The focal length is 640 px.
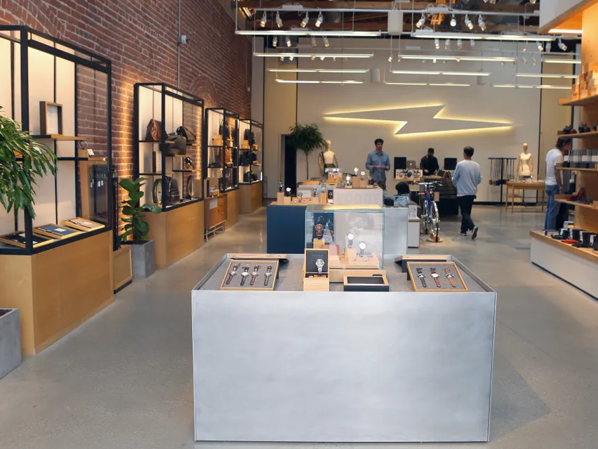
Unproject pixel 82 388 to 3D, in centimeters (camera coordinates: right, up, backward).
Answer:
(-140, -106, -419)

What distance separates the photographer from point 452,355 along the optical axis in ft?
10.6

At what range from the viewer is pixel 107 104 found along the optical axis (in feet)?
20.9

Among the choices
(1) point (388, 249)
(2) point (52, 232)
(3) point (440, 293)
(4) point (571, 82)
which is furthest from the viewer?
(4) point (571, 82)

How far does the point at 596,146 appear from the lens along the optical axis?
7780mm

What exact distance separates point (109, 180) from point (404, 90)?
13.7 m

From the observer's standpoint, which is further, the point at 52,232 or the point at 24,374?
the point at 52,232

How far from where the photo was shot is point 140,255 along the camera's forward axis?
25.4 feet

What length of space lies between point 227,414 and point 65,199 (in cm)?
330

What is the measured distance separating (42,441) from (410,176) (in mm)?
13215

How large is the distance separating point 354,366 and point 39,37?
382cm

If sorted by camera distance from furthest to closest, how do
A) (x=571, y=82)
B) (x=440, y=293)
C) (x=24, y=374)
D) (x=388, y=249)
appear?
(x=571, y=82) → (x=388, y=249) → (x=24, y=374) → (x=440, y=293)

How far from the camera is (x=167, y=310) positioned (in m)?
6.21

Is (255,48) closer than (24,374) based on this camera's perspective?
No

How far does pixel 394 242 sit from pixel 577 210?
2.54 meters

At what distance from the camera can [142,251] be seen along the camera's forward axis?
25.4 ft

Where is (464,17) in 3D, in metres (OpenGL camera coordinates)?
(4.23, 5.30, -16.09)

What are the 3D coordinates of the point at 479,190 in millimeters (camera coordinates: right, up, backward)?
(5475, 1042, -19025)

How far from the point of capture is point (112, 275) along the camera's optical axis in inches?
254

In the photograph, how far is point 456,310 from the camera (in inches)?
126

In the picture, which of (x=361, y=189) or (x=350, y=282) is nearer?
(x=350, y=282)

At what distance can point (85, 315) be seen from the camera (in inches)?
228

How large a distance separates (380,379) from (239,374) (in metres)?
0.72
